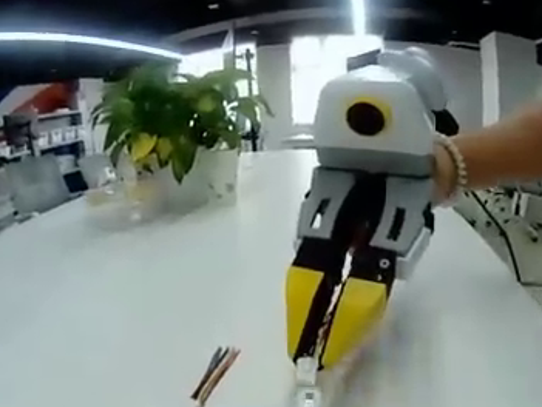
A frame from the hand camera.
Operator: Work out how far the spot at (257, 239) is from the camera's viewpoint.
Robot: 0.46 meters
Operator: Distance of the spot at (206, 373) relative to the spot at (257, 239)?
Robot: 0.27 meters
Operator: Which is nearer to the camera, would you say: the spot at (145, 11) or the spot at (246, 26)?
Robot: The spot at (145, 11)
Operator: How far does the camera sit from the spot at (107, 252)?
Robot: 0.47 meters
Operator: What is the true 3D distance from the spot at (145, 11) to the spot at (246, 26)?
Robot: 1.74 meters
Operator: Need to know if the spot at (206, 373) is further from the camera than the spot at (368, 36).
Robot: No
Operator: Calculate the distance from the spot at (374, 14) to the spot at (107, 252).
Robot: 5.03 meters
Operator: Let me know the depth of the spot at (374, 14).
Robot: 4.15 meters
